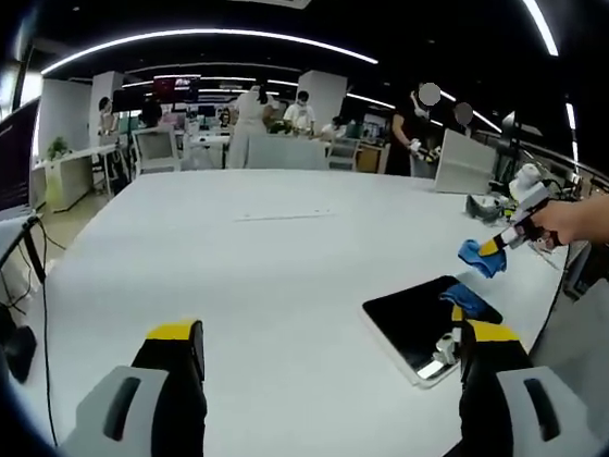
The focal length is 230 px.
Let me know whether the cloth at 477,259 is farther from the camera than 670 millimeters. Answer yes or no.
no
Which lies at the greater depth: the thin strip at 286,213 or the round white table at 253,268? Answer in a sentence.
When the thin strip at 286,213 and the round white table at 253,268 are compared by camera distance, the farther is the thin strip.
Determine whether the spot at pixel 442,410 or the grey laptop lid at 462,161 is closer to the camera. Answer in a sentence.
Comparing the spot at pixel 442,410 with the grey laptop lid at 462,161, the nearer to the camera is the spot at pixel 442,410.
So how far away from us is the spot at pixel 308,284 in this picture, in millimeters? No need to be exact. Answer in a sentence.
Looking through the camera, the spot at pixel 308,284 is about 390 millimeters away.
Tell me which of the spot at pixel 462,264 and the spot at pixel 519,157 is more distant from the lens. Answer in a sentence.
Of the spot at pixel 462,264 and the spot at pixel 519,157, the more remote from the camera is the spot at pixel 519,157.
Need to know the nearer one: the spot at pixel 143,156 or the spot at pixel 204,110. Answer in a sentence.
Weighing the spot at pixel 143,156 against the spot at pixel 204,110 for camera distance, the nearer is the spot at pixel 143,156.
